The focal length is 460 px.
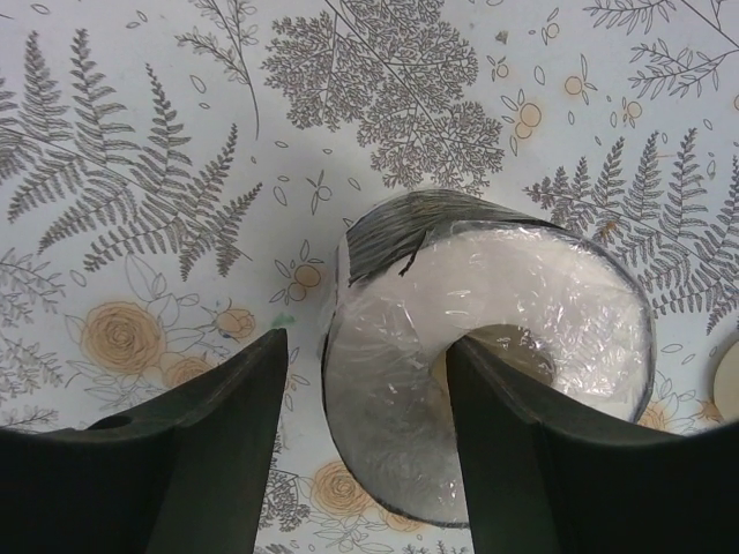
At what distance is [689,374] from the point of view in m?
0.26

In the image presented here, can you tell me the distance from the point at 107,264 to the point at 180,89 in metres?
0.09

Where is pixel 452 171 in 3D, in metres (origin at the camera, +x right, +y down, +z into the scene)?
(0.039, -0.053, 0.218)

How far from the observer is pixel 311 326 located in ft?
0.76

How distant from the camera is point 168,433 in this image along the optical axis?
66 mm

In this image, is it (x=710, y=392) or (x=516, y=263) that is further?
(x=710, y=392)

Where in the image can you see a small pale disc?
(728, 381)

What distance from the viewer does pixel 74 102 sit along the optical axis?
19.6 centimetres

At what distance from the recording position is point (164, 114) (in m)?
0.20

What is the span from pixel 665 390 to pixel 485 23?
8.84 inches

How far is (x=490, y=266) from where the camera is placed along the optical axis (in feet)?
0.40

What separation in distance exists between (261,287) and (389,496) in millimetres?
123

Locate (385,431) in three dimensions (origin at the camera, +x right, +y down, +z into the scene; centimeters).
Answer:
(0.4, 4.4, 13.3)

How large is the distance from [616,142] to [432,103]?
9.4 cm

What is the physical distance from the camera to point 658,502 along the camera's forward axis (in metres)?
0.05

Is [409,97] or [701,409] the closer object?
[409,97]

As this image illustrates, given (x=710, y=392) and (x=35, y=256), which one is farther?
(x=710, y=392)

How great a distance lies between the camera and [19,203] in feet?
0.67
